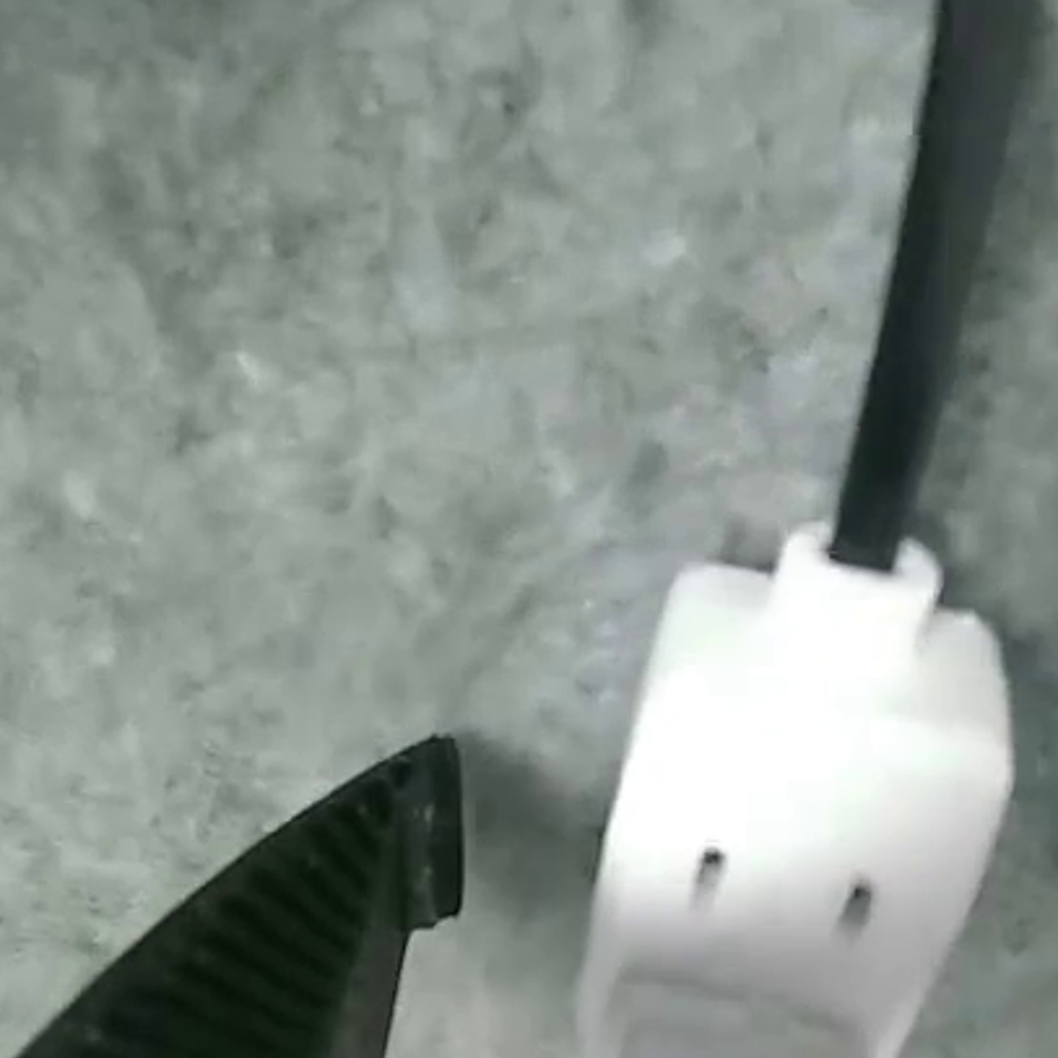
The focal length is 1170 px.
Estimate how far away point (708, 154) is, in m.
0.09
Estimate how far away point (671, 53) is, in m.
0.09
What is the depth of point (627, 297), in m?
0.09
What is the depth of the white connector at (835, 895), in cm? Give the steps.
Real size ~ 3.0 cm
Edge pixels: (605, 838), (961, 927)
Size in the image = sqrt((961 - 605)**2 + (927 - 838)**2) = 367 px
Distance from the camera = focal length * real size / size in the image = 1170 * 3.0 / 367 = 9.6 cm
